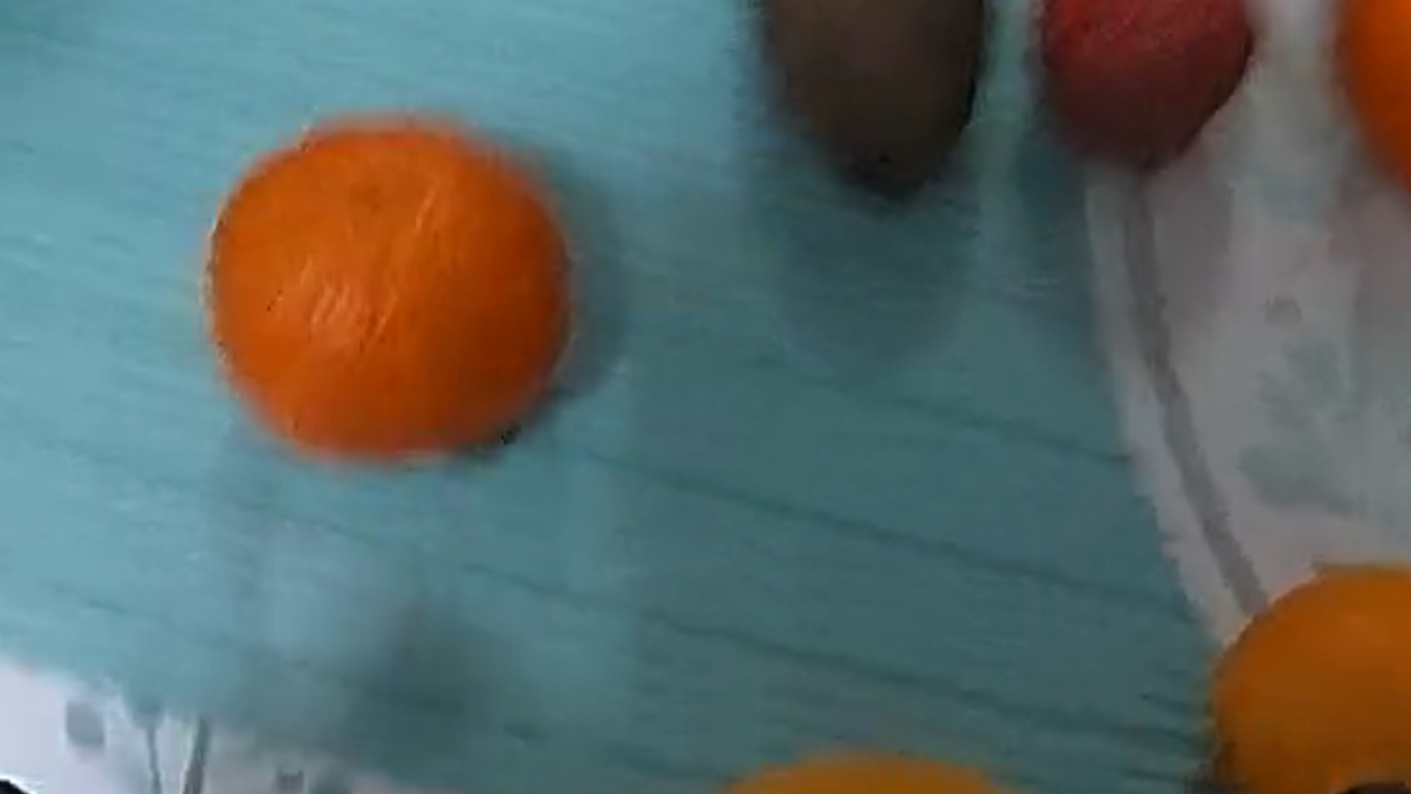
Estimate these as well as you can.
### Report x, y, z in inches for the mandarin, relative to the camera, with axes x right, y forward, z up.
(-1.1, 6.2, 0.3)

